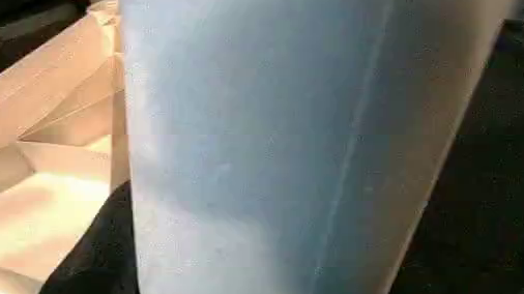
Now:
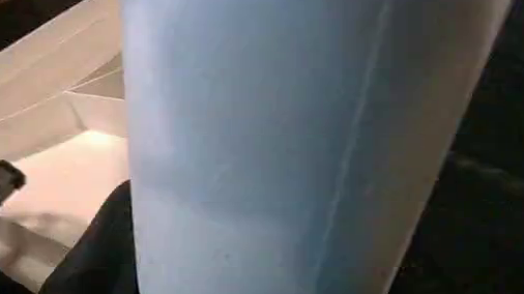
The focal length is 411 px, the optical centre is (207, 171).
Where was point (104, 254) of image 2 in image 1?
on the gripper
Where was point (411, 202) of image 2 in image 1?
on the gripper
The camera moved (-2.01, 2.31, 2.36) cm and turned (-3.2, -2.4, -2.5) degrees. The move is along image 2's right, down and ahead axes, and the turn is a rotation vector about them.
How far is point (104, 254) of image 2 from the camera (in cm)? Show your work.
In image 1: it moves with the camera, so can't triangulate
Depth ≈ 7.0 cm
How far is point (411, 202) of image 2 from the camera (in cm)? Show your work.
In image 1: it moves with the camera, so can't triangulate
Depth ≈ 5.4 cm
